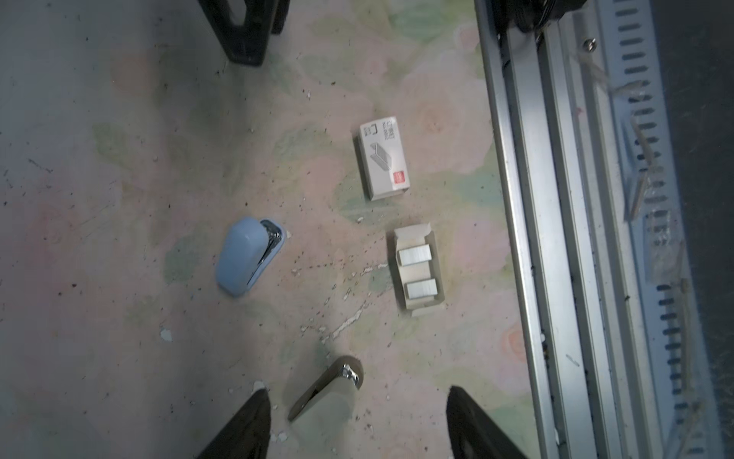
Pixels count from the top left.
Question: Would turning the camera right swing it toward or away from the light blue stapler @ (247, 255)?
A) away from
B) toward
Answer: A

Question: Split the photo with one vertical cut so the light blue stapler @ (247, 255) and the staples land in different parts: is the light blue stapler @ (247, 255) in the left or right part?
A) right
B) left
Answer: B

